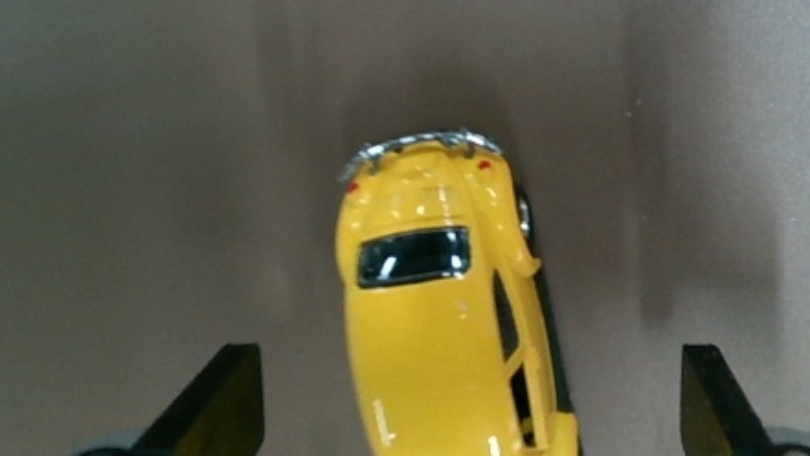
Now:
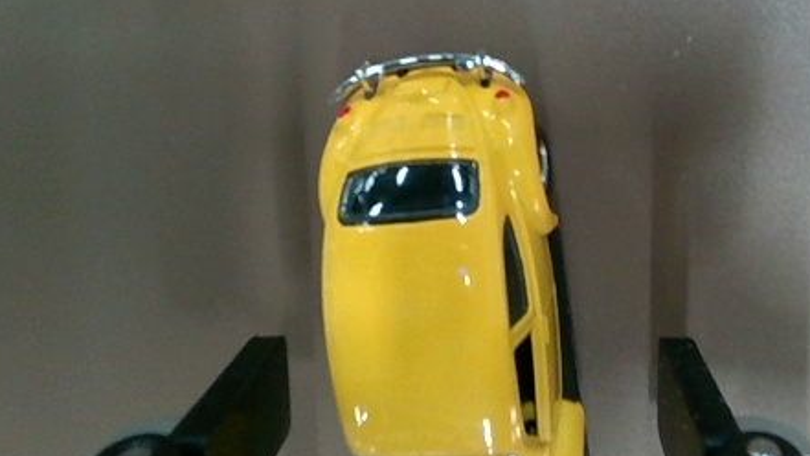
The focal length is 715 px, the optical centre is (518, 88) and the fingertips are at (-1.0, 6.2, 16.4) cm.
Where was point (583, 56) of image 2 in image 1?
[554, 95]
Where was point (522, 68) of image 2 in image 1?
[499, 137]
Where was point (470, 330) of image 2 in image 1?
[472, 370]
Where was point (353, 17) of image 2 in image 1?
[355, 90]
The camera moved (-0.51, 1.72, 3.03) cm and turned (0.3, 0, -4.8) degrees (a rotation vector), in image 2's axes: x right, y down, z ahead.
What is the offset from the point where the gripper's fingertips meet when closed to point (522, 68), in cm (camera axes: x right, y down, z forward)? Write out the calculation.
Match in image 1: (499, 137)
Lens distortion: small
With the camera's turn undone = (499, 137) rotated by (-0.3, 0, 4.8) degrees = (495, 139)
Disparity in y = 139 - 68 = 71 px
Pixels from centre = 139 - 88 = 51 px
Depth = (focal length * move down - pixels from centre * move ahead) / disparity = (715 * 1.72 - 51 * 3.03) / 71 = (1229.8 - 154.53) / 71 = 1075.27 / 71 = 15.1 cm
Right of the camera = (x - centre x) * depth / focal length = (522 - 518) * 15.1 / 715 = 0.1 cm
Down from the camera = (y - centre y) * depth / focal length = (68 - 88) * 15.1 / 715 = -0.4 cm
Offset = (right, down, depth) - fingertips = (0.1, -0.4, 15.1) - (-1.0, 6.2, 16.4) = (1.1, -6.6, -1.3) cm
If I closed now, would that point be between the fingertips? no
